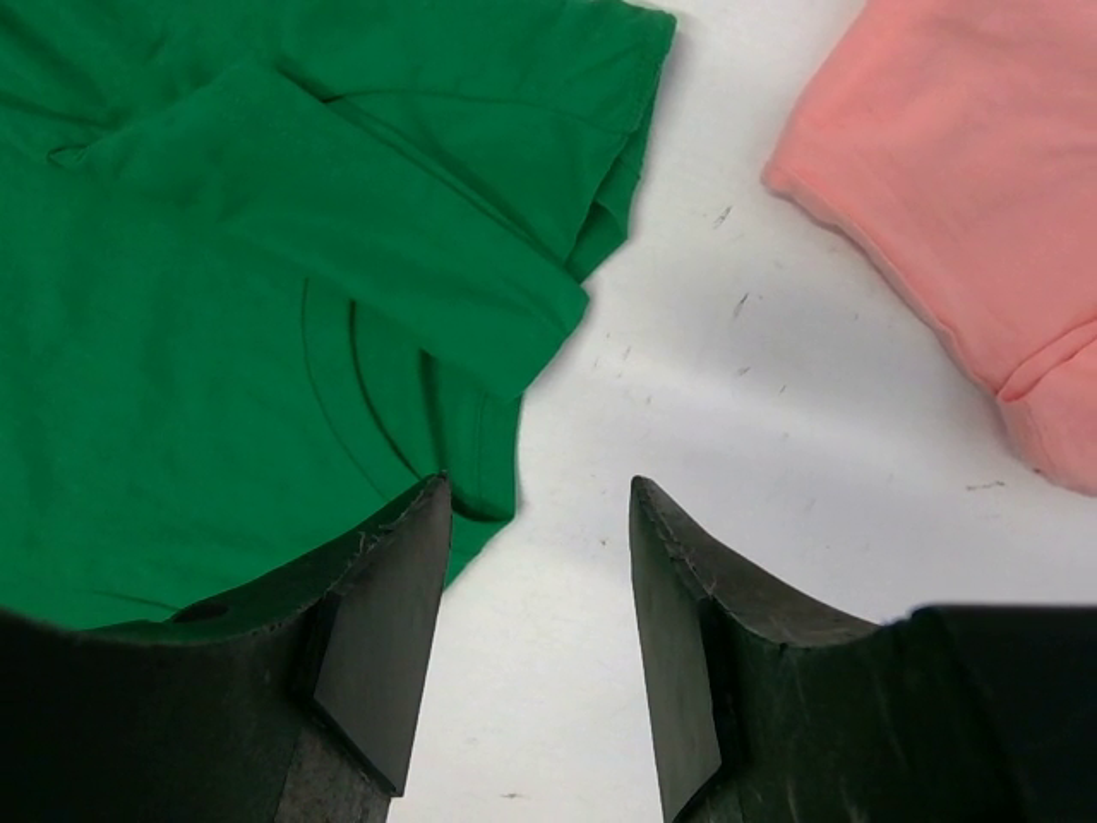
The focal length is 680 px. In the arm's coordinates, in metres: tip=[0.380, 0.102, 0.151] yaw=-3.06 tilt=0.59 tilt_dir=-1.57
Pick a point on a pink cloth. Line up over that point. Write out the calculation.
Pink cloth: at (938, 141)
Going straight down, the gripper lands at: (536, 360)
Error right in the image ≈ 0.154 m
Error up in the image ≈ 0.085 m
Image right, in the arm's axes = (cos(yaw), sin(yaw)) = (cos(-3.06), sin(-3.06)) = (-0.997, -0.082)
Image up, in the arm's axes = (-sin(yaw), cos(yaw)) = (0.082, -0.997)
Move = error right * image right + error up * image up = 0.154 * (-0.997, -0.082) + 0.085 * (0.082, -0.997) = (-0.147, -0.097) m
Target = tip + move = (0.380, 0.102) + (-0.147, -0.097) = (0.233, 0.005) m
Distance to move = sqrt((-0.147)^2 + (-0.097)^2) = 0.176 m
Lined up to begin with (within 0.02 m)? 0.176 >= 0.02, so no
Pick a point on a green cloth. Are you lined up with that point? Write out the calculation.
Green cloth: at (305, 230)
Going straight down, the gripper lands at: (536, 360)
Error right in the image ≈ -0.088 m
Error up in the image ≈ 0.052 m
Image right, in the arm's axes = (cos(yaw), sin(yaw)) = (cos(-3.06), sin(-3.06)) = (-0.997, -0.082)
Image up, in the arm's axes = (-sin(yaw), cos(yaw)) = (0.082, -0.997)
Move = error right * image right + error up * image up = -0.088 * (-0.997, -0.082) + 0.052 * (0.082, -0.997) = (0.092, -0.045) m
Target = tip + move = (0.380, 0.102) + (0.092, -0.045) = (0.472, 0.057) m
Distance to move = sqrt(0.092^2 + (-0.045)^2) = 0.102 m
Lined up (within 0.02 m)? 0.102 >= 0.02, so no
